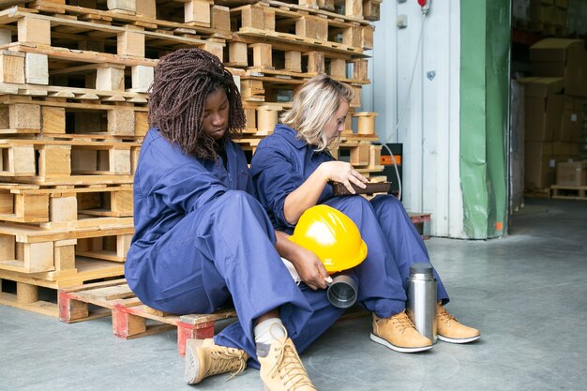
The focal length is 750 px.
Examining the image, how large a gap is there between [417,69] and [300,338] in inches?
208

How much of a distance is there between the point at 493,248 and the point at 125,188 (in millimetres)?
3767

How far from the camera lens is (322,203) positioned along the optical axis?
3.72 metres

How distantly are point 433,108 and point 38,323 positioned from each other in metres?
5.00

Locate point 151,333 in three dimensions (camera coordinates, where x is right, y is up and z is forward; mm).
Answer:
(-731, -710, 3863)

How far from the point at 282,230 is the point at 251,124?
2.06 m

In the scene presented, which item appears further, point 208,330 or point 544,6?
point 544,6

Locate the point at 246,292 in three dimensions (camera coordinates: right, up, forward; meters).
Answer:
(-0.17, -0.36, 2.76)

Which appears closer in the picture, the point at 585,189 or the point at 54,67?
the point at 54,67

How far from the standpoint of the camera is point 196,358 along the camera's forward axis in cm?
298

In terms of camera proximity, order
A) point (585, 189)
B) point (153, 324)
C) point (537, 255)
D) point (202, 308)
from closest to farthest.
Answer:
point (202, 308)
point (153, 324)
point (537, 255)
point (585, 189)

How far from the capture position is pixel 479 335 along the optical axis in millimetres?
3721

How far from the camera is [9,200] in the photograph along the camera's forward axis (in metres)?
4.60

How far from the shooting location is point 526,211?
10523 millimetres

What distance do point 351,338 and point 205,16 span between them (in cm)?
263

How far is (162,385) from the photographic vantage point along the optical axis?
9.93ft

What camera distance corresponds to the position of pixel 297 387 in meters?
2.67

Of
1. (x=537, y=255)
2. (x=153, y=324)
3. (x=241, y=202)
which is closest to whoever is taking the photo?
(x=241, y=202)

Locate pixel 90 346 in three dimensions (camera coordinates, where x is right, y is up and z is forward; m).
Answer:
(-0.98, -0.73, 3.62)

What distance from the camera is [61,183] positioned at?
4.41 m

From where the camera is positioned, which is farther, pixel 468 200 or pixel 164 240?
pixel 468 200

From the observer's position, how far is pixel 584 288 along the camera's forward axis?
515 cm

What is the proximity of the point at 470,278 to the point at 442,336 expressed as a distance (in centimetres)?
194
